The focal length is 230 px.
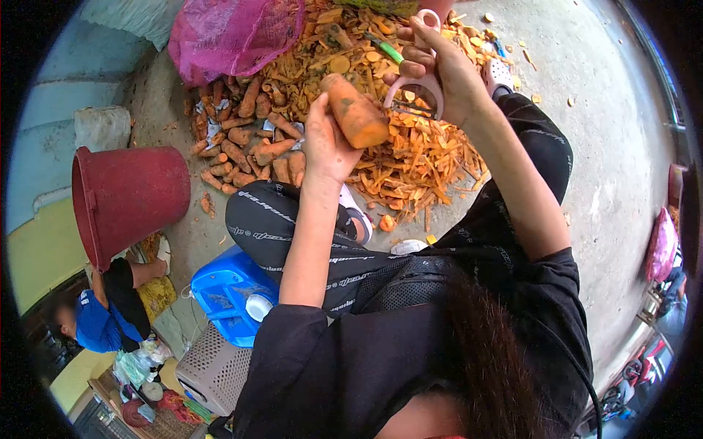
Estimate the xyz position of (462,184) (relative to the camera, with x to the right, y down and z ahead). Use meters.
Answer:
(0.343, -0.111, 0.638)

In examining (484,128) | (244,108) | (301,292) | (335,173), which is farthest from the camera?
(244,108)

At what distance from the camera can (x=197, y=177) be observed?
78.1 cm

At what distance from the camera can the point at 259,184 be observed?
335 millimetres

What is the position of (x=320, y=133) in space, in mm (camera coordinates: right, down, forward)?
(-39, -102, 250)

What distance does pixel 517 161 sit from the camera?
18.5 cm

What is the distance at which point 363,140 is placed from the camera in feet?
0.86

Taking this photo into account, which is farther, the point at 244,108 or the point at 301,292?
the point at 244,108

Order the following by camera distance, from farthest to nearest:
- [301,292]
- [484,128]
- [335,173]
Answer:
1. [301,292]
2. [335,173]
3. [484,128]

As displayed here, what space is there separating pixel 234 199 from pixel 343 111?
207 mm

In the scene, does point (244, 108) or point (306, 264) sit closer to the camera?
point (306, 264)

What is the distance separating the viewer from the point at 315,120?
0.25 m

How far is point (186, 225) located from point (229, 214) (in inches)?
31.79

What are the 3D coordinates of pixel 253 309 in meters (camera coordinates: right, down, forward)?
(-0.228, 0.206, 0.453)

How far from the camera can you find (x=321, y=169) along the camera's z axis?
26.6 centimetres

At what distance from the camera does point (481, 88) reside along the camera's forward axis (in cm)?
16.4

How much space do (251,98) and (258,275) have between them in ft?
1.75

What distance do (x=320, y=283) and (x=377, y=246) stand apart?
0.43 metres

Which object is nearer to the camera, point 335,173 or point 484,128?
point 484,128

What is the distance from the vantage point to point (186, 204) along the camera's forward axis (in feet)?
2.66

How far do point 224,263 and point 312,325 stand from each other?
289 millimetres

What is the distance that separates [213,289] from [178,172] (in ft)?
2.02

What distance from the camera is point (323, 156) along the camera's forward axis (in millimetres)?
259
